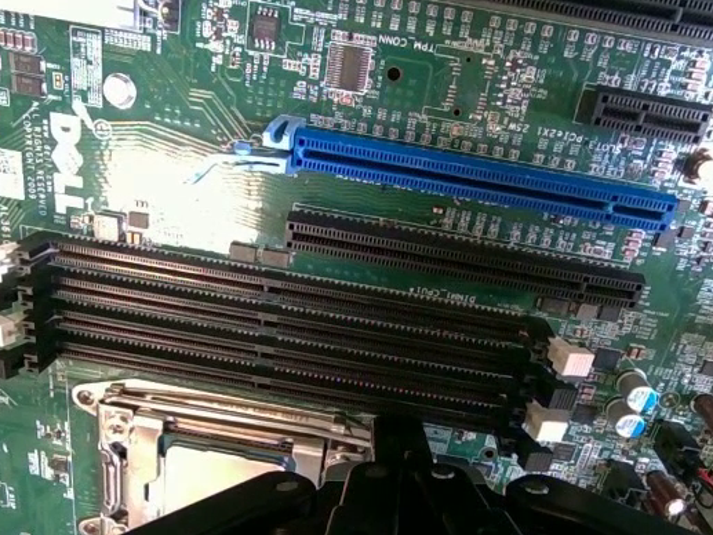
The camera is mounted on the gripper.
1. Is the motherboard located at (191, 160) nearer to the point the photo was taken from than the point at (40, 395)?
yes
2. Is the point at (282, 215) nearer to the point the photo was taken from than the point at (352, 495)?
no
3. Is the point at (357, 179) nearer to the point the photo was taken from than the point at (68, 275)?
yes
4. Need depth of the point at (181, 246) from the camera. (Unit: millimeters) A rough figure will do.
148 millimeters
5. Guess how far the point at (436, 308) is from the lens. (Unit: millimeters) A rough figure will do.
147 millimeters
